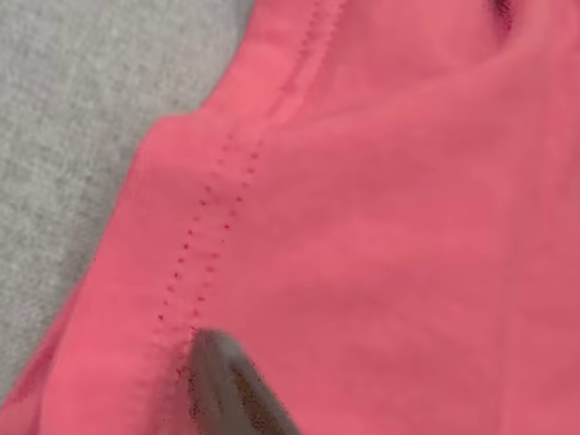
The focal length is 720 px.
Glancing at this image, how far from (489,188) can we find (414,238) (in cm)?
1.8

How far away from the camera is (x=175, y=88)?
0.14 meters

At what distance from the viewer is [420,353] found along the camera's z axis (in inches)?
4.63

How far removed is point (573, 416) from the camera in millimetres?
164

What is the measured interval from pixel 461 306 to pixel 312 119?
0.124 ft

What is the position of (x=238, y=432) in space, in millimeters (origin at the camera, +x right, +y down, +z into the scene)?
(-6, 25, 85)

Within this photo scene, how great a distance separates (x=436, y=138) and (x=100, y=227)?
0.188 ft

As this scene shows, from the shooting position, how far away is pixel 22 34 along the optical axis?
118 millimetres

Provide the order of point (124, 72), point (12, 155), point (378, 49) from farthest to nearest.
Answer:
point (378, 49) > point (124, 72) > point (12, 155)

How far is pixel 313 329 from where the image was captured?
0.372ft

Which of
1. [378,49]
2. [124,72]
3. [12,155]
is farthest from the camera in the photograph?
[378,49]

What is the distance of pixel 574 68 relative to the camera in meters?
0.19

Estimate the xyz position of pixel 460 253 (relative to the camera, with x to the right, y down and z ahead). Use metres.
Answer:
(0.025, 0.006, 0.126)

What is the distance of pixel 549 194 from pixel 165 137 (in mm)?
94

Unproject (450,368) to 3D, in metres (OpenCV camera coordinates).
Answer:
(0.023, 0.023, 0.119)

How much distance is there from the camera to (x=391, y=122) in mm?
130

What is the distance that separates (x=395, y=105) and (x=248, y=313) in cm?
4.5

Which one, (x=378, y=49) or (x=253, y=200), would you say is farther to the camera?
(x=378, y=49)

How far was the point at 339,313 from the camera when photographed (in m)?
0.12

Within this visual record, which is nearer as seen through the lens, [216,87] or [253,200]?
[253,200]

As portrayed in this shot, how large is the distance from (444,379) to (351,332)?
0.051 ft

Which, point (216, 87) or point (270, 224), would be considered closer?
point (270, 224)

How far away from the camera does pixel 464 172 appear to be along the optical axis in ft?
0.44
